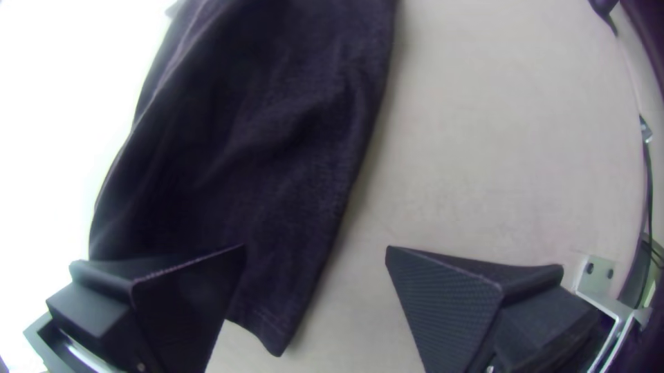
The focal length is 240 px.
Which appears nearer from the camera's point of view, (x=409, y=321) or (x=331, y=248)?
(x=409, y=321)

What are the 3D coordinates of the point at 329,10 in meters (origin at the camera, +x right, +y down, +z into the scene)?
(0.010, -0.126, 0.131)

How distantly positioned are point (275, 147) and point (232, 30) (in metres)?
0.09

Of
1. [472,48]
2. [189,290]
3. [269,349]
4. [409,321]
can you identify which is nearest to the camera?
[189,290]

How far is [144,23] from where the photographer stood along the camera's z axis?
0.23 m

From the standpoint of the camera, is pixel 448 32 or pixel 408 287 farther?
pixel 448 32

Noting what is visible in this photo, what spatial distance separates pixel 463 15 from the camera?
10.3 centimetres

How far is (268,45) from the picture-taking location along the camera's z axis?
0.14 metres

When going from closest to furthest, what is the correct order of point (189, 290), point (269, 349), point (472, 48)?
point (189, 290)
point (472, 48)
point (269, 349)

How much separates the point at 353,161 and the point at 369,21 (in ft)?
0.31

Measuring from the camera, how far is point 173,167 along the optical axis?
144mm

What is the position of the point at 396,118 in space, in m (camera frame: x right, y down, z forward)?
(0.044, -0.039, 0.119)

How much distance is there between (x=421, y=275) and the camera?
0.248 feet

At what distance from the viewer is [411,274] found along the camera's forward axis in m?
0.08

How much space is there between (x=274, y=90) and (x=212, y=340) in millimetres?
140

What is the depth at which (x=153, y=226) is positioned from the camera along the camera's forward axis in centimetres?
15.1

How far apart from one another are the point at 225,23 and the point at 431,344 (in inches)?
8.16

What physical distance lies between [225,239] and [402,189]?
115 mm

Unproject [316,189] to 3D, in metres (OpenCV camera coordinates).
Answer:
(0.001, -0.001, 0.130)

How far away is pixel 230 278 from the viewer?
8.8 centimetres

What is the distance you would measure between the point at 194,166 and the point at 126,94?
7.82 inches

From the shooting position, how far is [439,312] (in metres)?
0.06

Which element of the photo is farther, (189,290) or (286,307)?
(286,307)
